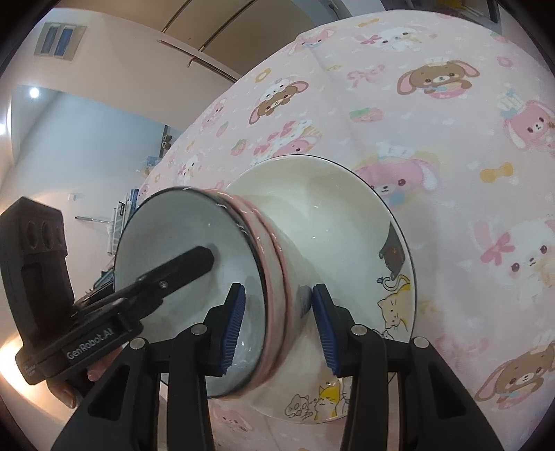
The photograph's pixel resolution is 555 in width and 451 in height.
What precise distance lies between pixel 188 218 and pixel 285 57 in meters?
0.305

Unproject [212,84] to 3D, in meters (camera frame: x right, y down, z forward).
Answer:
(-0.504, -1.157, 1.293)

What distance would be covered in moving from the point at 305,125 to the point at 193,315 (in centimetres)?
20.9

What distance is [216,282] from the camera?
14.5 cm

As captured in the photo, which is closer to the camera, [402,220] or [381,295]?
[381,295]

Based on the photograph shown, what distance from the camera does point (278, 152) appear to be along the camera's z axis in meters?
0.225

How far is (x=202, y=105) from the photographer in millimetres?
1483

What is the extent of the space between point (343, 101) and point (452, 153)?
119 mm

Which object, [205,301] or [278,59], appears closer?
[205,301]

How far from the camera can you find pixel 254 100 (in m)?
0.277

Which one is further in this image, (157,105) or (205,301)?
(157,105)

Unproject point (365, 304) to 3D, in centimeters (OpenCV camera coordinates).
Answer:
(5.5, 4.3, 11.9)

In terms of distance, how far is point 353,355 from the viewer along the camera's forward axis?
6.6cm

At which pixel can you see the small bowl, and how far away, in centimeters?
(215, 278), 14.5 centimeters

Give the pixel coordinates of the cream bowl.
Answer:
[347,194]

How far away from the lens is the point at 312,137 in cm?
19.8

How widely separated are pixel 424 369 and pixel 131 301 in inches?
5.24

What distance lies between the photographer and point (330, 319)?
86mm

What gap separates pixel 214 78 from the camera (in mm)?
1244
